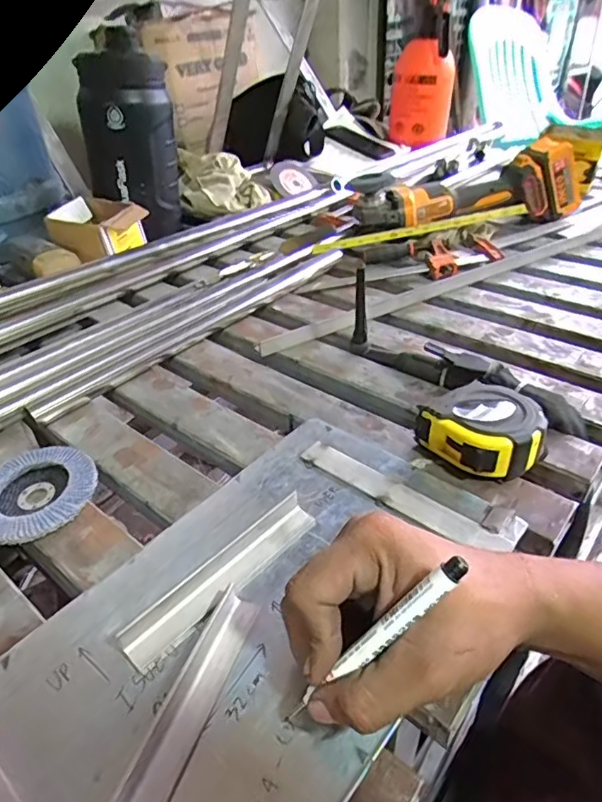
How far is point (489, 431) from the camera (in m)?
0.412
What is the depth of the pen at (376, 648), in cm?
25.8
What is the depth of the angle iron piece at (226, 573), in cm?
35.2
